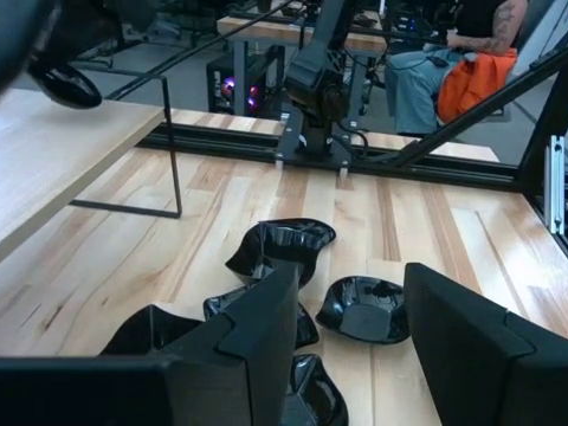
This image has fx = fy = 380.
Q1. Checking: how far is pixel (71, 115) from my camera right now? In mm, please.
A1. 393mm from the camera.

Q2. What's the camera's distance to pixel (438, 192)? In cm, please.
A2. 59cm, roughly.

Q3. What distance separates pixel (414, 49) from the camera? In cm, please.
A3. 196cm, roughly.

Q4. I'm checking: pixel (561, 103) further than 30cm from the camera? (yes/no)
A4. Yes.

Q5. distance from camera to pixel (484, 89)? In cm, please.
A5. Approximately 182cm.

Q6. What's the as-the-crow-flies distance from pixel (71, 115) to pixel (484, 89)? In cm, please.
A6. Roughly 194cm.

